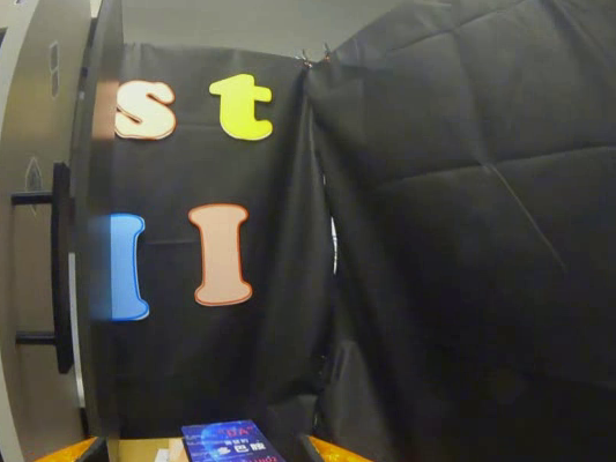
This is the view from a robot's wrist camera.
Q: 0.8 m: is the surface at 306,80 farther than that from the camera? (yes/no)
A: no
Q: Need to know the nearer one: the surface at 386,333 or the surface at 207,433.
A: the surface at 207,433
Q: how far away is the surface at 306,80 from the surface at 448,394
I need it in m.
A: 0.418 m
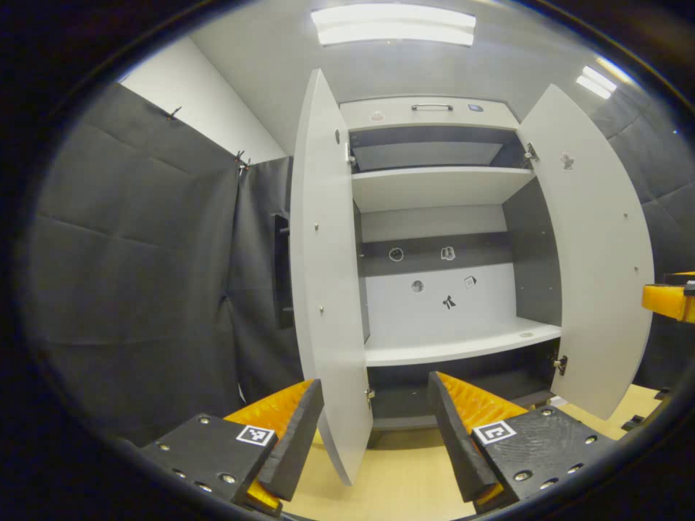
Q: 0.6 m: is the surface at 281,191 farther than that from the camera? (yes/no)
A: yes
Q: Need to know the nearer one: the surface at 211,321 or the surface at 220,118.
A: the surface at 211,321
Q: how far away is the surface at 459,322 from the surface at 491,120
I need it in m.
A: 0.723 m
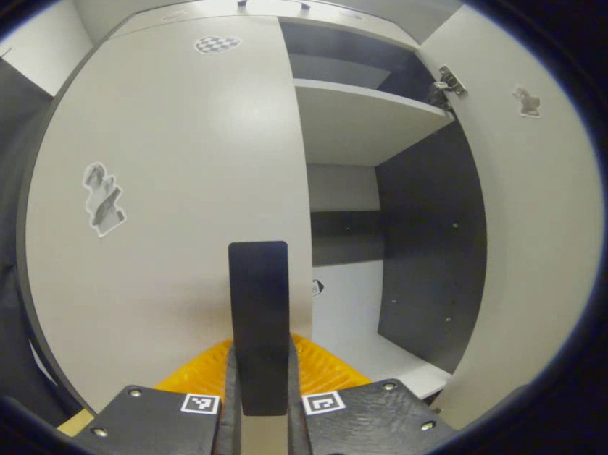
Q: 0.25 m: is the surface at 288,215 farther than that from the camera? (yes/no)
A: no
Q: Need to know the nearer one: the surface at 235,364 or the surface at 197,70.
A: the surface at 235,364
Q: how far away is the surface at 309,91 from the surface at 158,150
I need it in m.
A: 0.174 m
